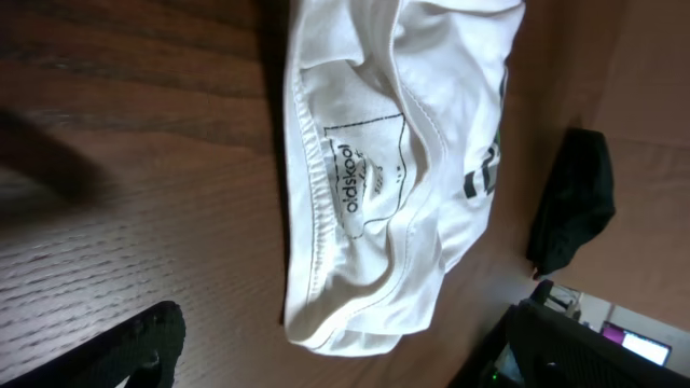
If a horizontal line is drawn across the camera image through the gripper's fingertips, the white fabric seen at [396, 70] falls above it.
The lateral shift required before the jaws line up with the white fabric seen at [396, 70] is 21 millimetres to the right.
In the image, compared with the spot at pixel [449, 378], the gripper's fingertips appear higher.
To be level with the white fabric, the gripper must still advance 85 millimetres.
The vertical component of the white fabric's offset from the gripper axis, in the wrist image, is 54 millimetres up.
